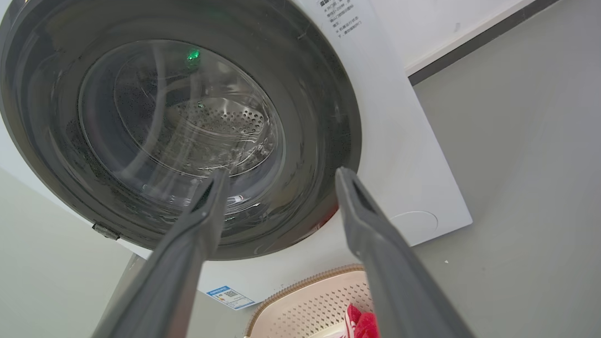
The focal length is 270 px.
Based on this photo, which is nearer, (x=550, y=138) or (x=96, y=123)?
(x=96, y=123)

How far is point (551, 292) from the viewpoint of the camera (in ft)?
1.463

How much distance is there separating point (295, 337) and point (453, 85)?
849 millimetres

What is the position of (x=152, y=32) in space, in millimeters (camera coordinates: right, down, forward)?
(-168, -155, 291)

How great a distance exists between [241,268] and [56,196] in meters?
0.377

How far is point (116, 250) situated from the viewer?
132.8cm

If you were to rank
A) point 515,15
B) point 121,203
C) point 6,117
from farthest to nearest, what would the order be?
point 515,15
point 121,203
point 6,117

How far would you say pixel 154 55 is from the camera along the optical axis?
33.8cm

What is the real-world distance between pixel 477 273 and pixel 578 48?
64.8cm

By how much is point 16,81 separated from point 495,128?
92.4cm

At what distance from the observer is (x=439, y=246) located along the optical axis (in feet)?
1.942

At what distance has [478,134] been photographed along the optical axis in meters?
0.719

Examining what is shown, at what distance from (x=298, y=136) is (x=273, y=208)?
5.65 inches

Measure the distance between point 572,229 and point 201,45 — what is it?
0.651 m

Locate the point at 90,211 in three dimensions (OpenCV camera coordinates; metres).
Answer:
(-0.358, 0.072, 0.436)

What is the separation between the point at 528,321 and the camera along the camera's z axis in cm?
44.0

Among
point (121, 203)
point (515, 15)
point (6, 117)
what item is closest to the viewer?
point (6, 117)

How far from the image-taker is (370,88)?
1.195 feet

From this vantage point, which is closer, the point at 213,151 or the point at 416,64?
the point at 213,151

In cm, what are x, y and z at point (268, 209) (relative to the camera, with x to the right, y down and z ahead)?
(-5.6, 6.9, 46.6)

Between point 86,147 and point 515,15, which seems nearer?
point 86,147

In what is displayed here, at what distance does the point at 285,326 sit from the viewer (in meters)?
0.581

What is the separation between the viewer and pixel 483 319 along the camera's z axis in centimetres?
47.3
